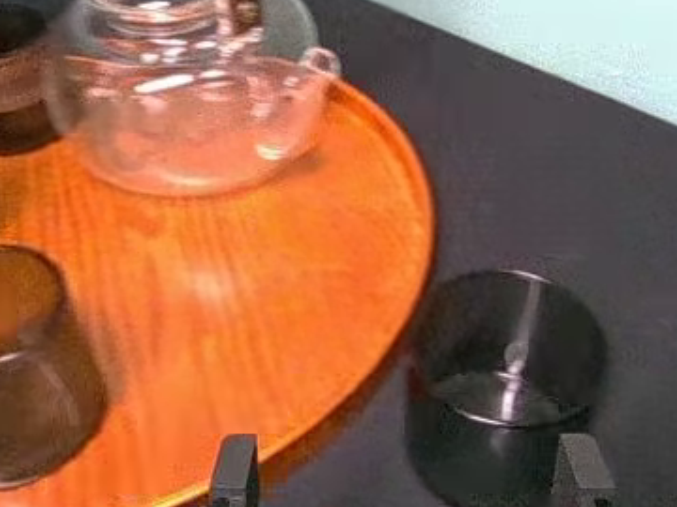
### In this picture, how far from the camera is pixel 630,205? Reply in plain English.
Its depth is about 14.3 inches.

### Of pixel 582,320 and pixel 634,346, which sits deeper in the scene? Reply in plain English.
Pixel 634,346 is further.

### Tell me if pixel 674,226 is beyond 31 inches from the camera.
no

